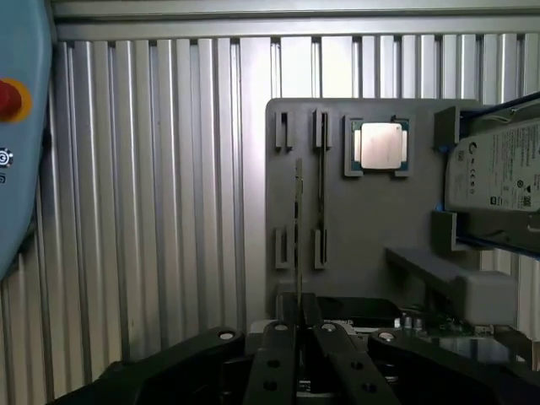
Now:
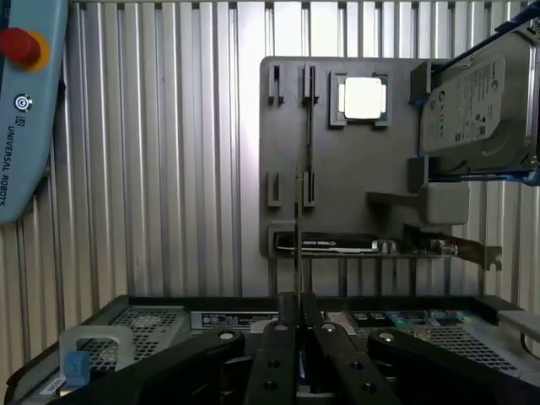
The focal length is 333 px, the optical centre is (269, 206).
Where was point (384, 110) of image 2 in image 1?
[405, 159]
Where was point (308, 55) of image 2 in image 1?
[319, 95]
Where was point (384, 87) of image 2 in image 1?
[405, 133]
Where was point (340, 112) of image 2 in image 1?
[355, 162]
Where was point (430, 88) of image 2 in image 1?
[459, 137]
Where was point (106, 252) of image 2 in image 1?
[98, 312]
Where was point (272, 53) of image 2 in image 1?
[279, 93]
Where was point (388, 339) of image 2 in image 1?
on the gripper
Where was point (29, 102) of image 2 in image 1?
[10, 156]
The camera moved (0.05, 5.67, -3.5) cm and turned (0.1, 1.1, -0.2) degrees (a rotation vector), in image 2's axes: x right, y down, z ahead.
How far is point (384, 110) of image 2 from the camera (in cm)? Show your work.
In image 1: (405, 159)
Lens distortion: small
Without the rotation = (405, 159) rotated by (-0.1, -1.1, 0.2) degrees = (398, 160)
Disparity in y = 160 - 110 = 50 px
Pixels from centre = 160 - 206 = -46 px
Depth = (focal length * move down - pixels from centre * move ahead) / disparity = (333 * 5.67 - (-46) * (-3.5)) / 50 = (1888.11 - 161) / 50 = 1727.11 / 50 = 34.5 cm
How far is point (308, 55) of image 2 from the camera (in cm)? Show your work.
In image 1: (319, 95)
Lens distortion: small
Without the rotation = (319, 95) rotated by (-0.1, -1.1, 0.2) degrees = (313, 96)
Disparity in y = 96 - 55 = 41 px
Pixels from centre = 96 - 206 = -110 px
Depth = (focal length * move down - pixels from centre * move ahead) / disparity = (333 * 5.67 - (-110) * (-3.5)) / 41 = (1888.11 - 385) / 41 = 1503.11 / 41 = 36.7 cm
